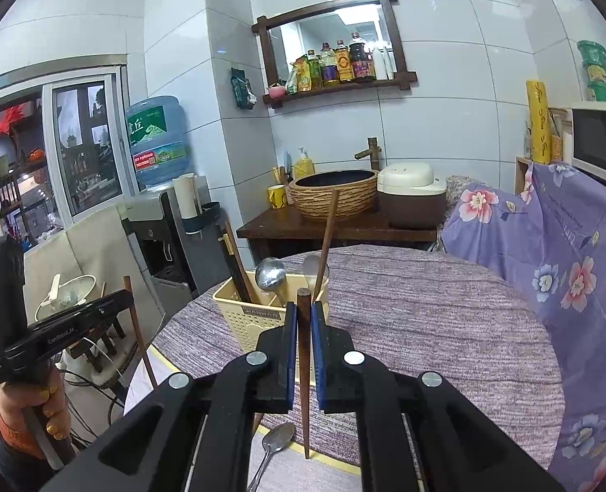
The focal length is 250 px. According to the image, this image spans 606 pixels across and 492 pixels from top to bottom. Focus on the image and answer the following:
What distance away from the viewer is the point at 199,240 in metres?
1.046

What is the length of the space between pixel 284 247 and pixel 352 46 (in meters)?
0.993

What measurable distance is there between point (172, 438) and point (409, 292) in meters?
0.509

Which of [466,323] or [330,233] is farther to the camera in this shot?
[466,323]

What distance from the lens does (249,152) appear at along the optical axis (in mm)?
1115

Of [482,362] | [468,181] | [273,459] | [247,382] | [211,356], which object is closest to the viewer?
[247,382]

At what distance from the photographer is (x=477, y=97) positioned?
796 millimetres

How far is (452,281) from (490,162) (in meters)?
0.861

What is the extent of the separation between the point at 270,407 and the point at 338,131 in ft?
4.133

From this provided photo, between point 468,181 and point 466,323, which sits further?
point 468,181

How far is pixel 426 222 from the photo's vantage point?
728 mm

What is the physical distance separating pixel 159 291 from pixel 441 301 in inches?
48.89

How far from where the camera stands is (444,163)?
3.323ft

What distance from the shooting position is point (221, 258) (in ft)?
3.965

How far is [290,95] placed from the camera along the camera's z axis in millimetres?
1067

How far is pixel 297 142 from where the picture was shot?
1.254m

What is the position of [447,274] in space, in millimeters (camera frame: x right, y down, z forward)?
(324, 64, 498)

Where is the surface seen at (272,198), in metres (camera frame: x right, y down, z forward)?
(-0.150, -0.235, 1.234)

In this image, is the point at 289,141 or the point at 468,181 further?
the point at 289,141

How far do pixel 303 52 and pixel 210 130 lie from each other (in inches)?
25.31

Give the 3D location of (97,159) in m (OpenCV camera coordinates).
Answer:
(-1.009, -0.423, 0.870)

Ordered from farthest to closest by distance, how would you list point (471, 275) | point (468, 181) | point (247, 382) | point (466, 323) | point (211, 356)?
point (468, 181) > point (471, 275) > point (211, 356) > point (466, 323) > point (247, 382)

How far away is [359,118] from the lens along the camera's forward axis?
107.9cm
